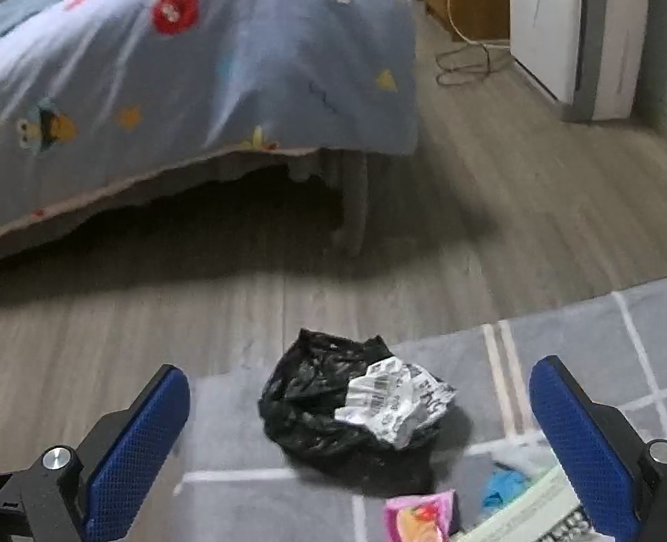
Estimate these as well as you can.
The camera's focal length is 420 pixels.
Tell me which of pixel (310, 269) and pixel (366, 66) is more distant from the lens.
pixel (310, 269)

Say the depth of pixel (648, 193). [centimetres]
70.0

Let me check the distance from pixel (657, 77) to pixel (91, 419). [centimetres]
145.4

what depth is pixel (657, 77) at
[centimetres]
76.2

Measure pixel (33, 371) to pixel (310, 269), straight line. [centimetres]
61.5

Give the depth of pixel (33, 371) relative to the camera. [centimetres]
68.8

Estimate the camera's range to pixel (93, 126). [centimetres]
60.3

